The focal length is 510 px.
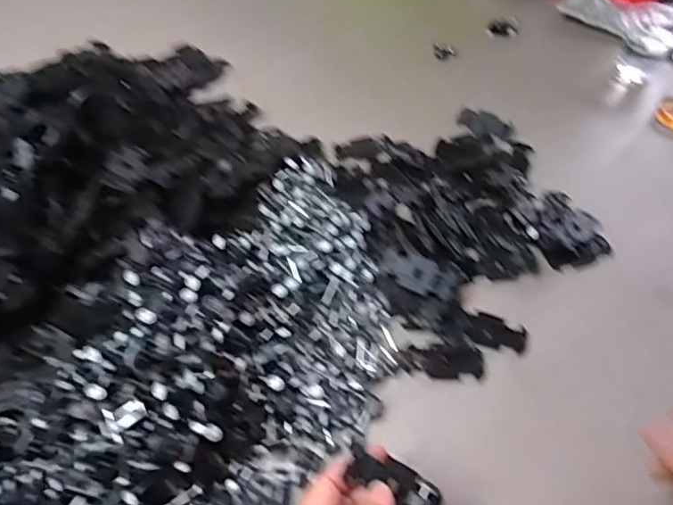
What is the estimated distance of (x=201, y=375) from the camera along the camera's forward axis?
35.9 centimetres

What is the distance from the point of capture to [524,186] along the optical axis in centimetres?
51.6

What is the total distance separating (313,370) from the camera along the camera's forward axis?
16.21 inches

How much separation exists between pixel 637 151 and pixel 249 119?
18.09 inches

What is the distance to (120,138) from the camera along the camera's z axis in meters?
0.476

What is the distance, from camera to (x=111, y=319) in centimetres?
41.6

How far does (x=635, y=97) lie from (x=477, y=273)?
34.6 cm

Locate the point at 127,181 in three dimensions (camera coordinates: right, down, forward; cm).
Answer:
(-17.8, -6.2, 43.9)

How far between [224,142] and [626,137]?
471 millimetres

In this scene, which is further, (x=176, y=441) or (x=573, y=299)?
(x=573, y=299)

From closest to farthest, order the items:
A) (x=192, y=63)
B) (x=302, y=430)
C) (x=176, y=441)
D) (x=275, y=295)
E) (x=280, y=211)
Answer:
(x=176, y=441), (x=302, y=430), (x=275, y=295), (x=280, y=211), (x=192, y=63)

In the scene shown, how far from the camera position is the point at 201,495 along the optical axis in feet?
1.166

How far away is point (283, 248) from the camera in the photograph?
455 mm

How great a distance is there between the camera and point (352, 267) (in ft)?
1.470

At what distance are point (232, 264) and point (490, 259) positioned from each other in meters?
0.235

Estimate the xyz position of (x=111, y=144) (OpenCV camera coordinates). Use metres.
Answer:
(-0.200, -0.097, 0.457)

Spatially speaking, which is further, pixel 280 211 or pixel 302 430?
pixel 280 211

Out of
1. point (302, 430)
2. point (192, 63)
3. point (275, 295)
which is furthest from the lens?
point (192, 63)

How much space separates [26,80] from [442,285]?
1.360ft

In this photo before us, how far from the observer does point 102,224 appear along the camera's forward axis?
0.439 m

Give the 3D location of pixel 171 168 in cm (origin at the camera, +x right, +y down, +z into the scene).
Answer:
(-15.3, -8.0, 47.8)

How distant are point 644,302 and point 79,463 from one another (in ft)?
1.486

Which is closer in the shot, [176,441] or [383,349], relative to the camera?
[176,441]
